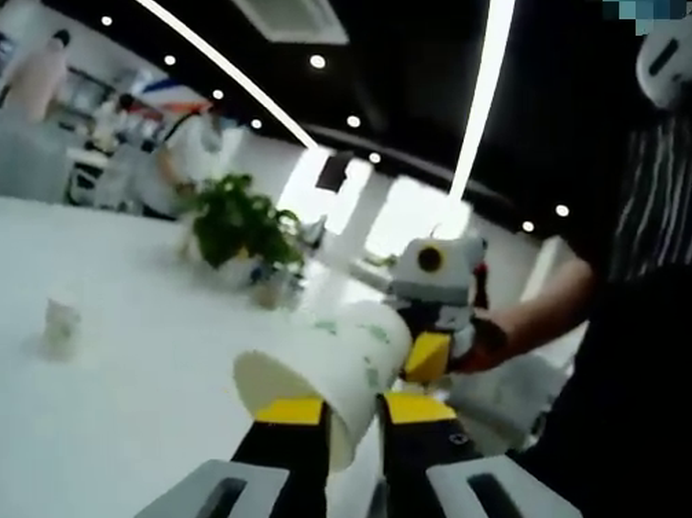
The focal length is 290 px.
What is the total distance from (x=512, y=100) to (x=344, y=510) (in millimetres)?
3288

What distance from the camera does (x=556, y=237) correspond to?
4.380 meters

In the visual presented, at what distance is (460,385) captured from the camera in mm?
1153

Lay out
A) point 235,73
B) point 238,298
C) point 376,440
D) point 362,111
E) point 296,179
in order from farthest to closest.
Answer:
point 296,179
point 362,111
point 235,73
point 238,298
point 376,440

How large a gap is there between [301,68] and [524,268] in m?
5.067

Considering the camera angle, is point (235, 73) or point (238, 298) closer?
point (238, 298)

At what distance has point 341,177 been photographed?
7.312 feet

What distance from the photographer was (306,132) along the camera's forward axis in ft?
17.867

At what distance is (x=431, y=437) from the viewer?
0.074 meters

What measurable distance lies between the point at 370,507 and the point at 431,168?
498.2cm

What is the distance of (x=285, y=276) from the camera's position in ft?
2.628

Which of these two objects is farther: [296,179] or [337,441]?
[296,179]

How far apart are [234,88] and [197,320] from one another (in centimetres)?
556.3

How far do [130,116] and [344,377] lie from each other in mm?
5481

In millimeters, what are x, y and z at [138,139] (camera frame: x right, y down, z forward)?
(-3321, -1950, 3540)

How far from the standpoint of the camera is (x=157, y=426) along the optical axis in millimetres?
245

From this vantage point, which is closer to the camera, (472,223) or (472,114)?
(472,114)

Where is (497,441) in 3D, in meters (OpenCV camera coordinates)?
(0.691, 0.827, 1.015)

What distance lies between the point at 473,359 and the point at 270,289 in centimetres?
62.6

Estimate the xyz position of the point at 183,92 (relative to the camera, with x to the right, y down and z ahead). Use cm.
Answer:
(-301.8, -312.7, 420.5)

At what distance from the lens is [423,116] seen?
137.61 inches

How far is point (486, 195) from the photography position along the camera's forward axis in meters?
4.701

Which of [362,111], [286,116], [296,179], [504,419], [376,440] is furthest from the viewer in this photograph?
[296,179]
